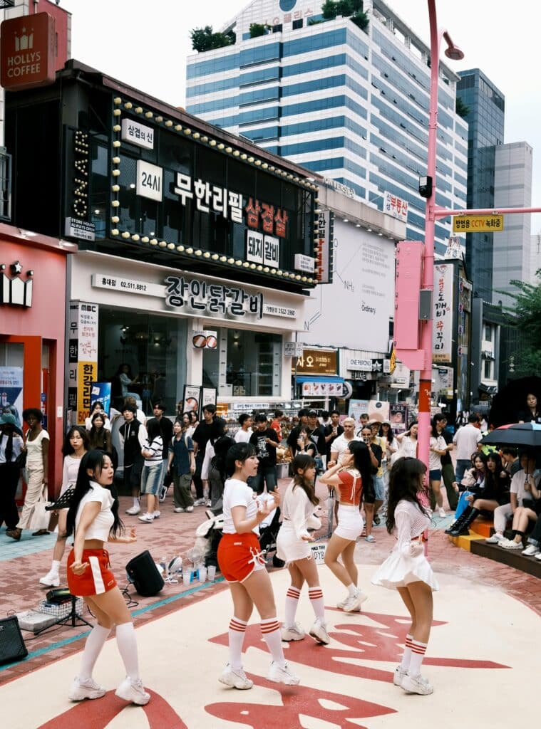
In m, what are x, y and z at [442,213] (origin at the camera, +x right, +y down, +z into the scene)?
(2.58, -2.25, 10.47)

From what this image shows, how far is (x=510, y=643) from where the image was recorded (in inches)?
263

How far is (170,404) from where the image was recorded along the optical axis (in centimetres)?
1966

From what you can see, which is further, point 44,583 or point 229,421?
point 229,421

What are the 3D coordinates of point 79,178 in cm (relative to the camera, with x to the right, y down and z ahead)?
(-416, -406, 1526)

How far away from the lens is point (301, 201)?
75.9 feet

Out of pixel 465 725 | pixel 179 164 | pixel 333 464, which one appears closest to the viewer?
pixel 465 725

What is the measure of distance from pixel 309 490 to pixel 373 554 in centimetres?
419

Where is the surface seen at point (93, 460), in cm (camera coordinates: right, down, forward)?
(-132, 71, 521)

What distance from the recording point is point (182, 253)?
17.7 meters

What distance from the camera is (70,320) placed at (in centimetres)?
1528

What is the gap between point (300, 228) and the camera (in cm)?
2298

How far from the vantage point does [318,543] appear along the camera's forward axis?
8.20m

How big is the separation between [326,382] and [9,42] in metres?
17.7

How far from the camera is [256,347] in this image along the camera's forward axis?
2320 cm

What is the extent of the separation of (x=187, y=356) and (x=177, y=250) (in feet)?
11.1

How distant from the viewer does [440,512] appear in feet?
44.3

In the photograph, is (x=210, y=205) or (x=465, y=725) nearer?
(x=465, y=725)

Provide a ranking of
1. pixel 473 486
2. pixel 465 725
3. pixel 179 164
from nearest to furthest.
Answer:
pixel 465 725, pixel 473 486, pixel 179 164

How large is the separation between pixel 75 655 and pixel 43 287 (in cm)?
972

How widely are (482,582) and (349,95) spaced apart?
253 ft

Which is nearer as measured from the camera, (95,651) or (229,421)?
(95,651)

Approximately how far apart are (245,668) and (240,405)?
1541 cm
